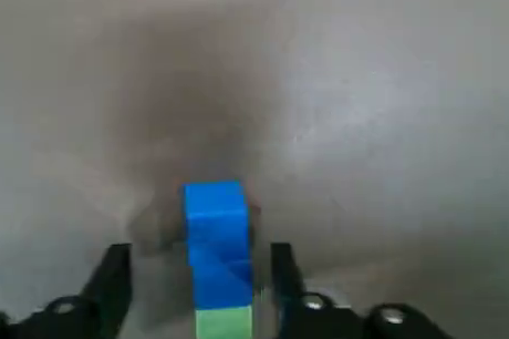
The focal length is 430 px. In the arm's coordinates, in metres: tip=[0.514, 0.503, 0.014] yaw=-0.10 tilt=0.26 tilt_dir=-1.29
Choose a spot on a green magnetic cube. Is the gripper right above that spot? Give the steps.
Green magnetic cube: at (227, 327)
Where the gripper would land: (203, 258)
Error right in the picture ~ 0.006 m
Error up in the picture ~ -0.011 m
Picture right, in the arm's axes = (cos(yaw), sin(yaw)) = (cos(-0.10), sin(-0.10)) = (0.995, -0.100)
Picture up, in the arm's axes = (-sin(yaw), cos(yaw)) = (0.100, 0.995)
Move = error right * picture right + error up * picture up = 0.006 * (0.995, -0.100) + (-0.011) * (0.100, 0.995) = (0.005, -0.012) m
Target = tip + move = (0.514, 0.503) + (0.005, -0.012) = (0.519, 0.491) m
Length of the move = sqrt(0.005**2 + (-0.012)**2) = 0.013 m
Lined up (within 0.02 m)? 0.013 < 0.02, so yes
